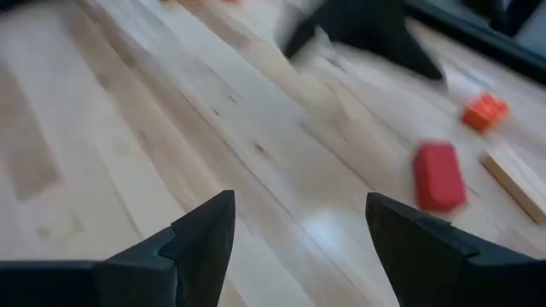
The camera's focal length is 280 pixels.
To avoid the smooth red rectangular block at (440,191), the gripper should sidestep left.
Compared with the short orange block at (488,109), the jaws are further to the left in the image.
The short orange block at (488,109) is the target; the vertical direction the smooth red rectangular block at (440,191) needs to travel in the image is up.
